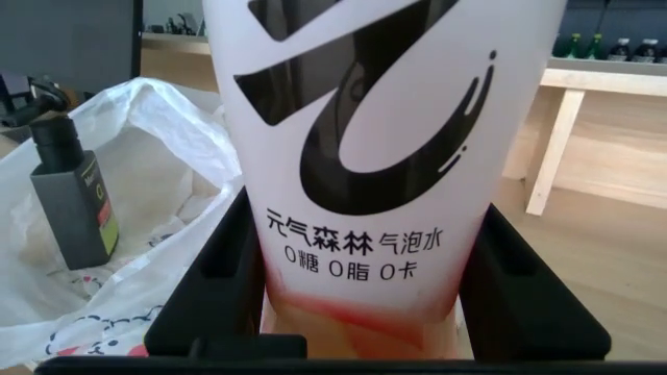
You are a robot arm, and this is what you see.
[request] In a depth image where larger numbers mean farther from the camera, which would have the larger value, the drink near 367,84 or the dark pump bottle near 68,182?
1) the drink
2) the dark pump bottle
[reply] 2)
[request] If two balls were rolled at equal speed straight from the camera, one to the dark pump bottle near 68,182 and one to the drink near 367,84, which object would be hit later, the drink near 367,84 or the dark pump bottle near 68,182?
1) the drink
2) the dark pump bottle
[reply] 2)
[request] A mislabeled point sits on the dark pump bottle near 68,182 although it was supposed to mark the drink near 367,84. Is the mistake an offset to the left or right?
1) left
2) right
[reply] 1)
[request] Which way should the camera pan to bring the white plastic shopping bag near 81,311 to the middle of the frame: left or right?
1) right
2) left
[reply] 2)
